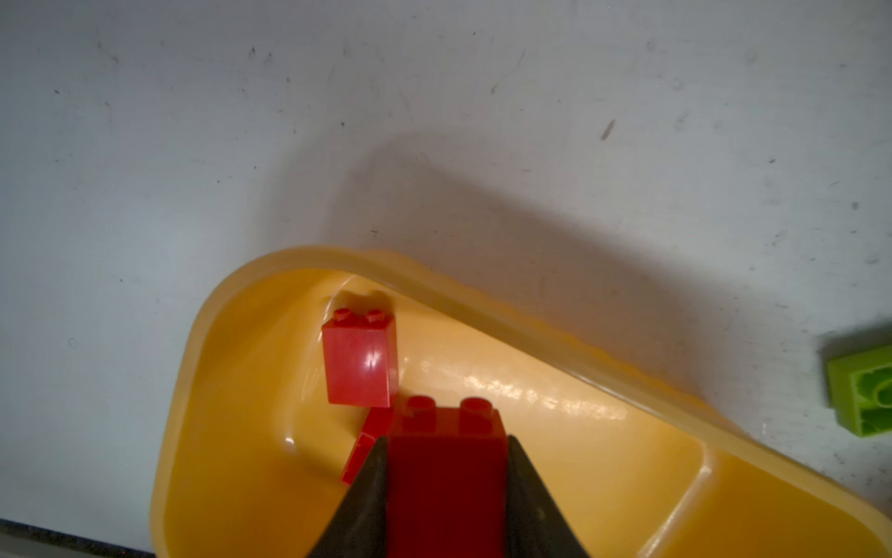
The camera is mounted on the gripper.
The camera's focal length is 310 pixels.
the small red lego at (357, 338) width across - 3 cm
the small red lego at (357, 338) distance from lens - 14 cm
